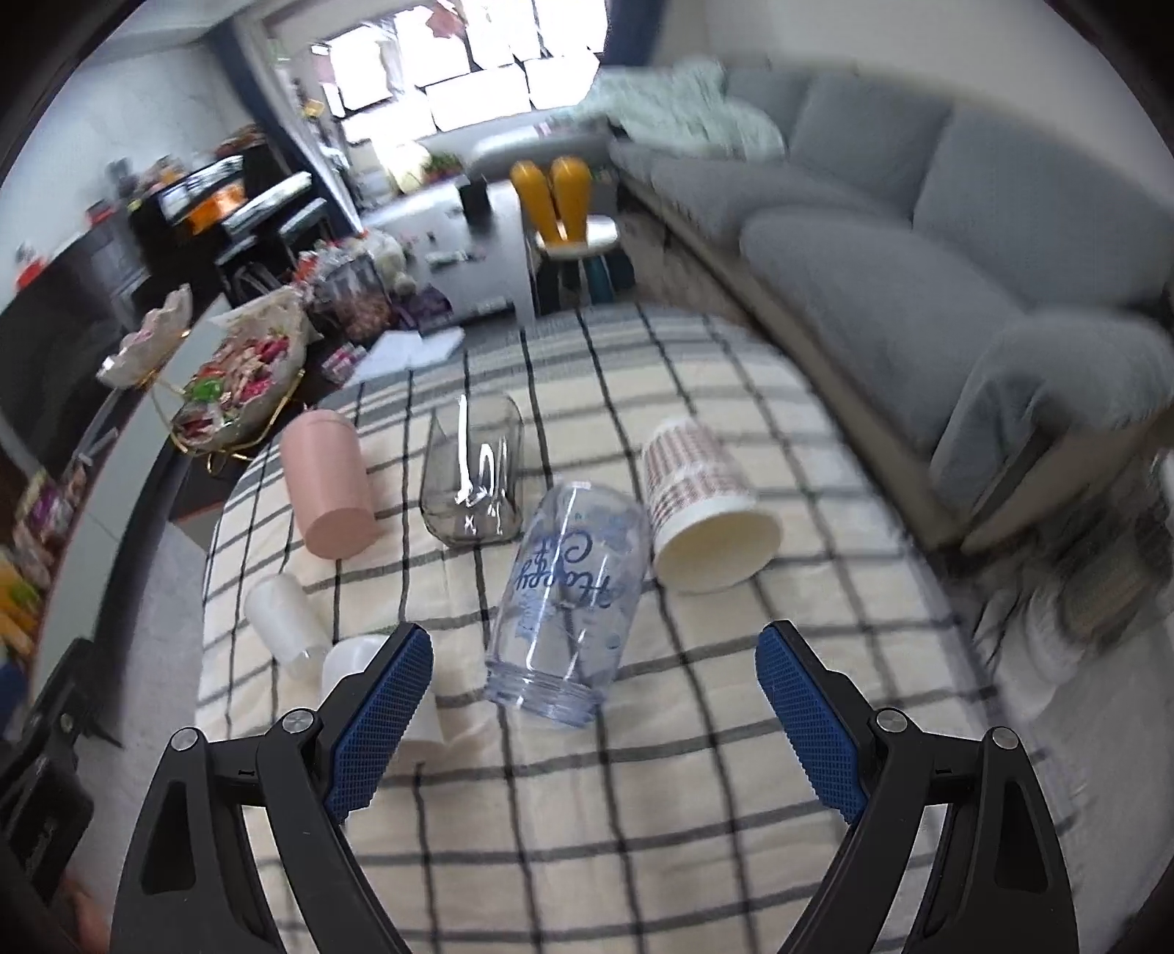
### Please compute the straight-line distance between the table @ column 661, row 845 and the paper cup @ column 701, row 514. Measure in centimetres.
Roughly 17.5 cm.

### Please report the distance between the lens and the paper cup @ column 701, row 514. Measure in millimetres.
Close to 216 mm.

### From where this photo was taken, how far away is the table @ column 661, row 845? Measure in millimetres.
184 mm or so.

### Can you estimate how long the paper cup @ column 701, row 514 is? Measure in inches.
4.1 in, roughly.

